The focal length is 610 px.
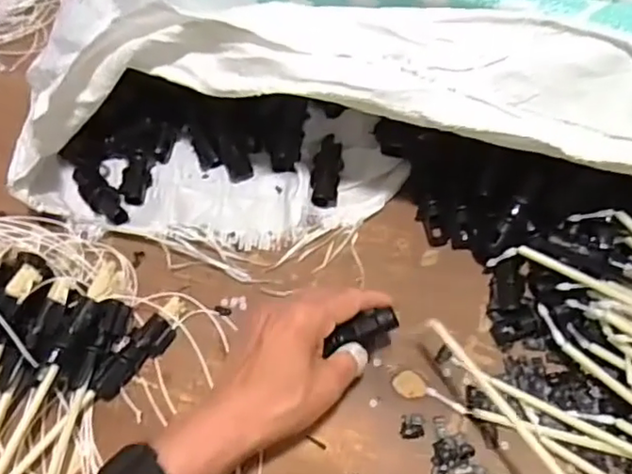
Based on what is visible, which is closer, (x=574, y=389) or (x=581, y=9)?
(x=581, y=9)

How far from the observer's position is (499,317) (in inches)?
17.10

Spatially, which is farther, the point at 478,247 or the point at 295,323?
the point at 478,247

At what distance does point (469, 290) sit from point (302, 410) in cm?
17.8

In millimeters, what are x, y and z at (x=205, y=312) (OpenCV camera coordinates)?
(-82, 56, 455)

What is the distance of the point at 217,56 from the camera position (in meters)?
0.41

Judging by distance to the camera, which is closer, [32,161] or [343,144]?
[32,161]

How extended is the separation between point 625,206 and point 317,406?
24.8 cm

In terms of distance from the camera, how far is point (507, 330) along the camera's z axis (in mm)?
435

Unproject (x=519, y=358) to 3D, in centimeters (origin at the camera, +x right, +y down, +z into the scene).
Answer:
(14.4, 8.6, 43.0)

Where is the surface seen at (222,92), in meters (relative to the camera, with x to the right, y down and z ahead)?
(-0.062, -0.097, 0.405)

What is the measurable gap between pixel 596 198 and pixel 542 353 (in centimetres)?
11.4

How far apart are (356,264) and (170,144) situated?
18.9 cm

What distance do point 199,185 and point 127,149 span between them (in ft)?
0.22

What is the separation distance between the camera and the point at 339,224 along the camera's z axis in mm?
486

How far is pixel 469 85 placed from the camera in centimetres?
36.2

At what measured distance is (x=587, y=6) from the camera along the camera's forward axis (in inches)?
14.73

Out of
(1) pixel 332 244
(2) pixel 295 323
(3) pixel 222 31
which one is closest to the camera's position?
(2) pixel 295 323

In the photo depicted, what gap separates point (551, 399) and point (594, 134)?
0.586ft

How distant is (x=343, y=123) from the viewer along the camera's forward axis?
0.51 metres

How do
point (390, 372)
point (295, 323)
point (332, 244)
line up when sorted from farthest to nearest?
point (332, 244) → point (390, 372) → point (295, 323)

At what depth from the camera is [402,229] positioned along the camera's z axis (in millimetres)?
482

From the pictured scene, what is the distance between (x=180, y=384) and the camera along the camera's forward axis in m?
0.43
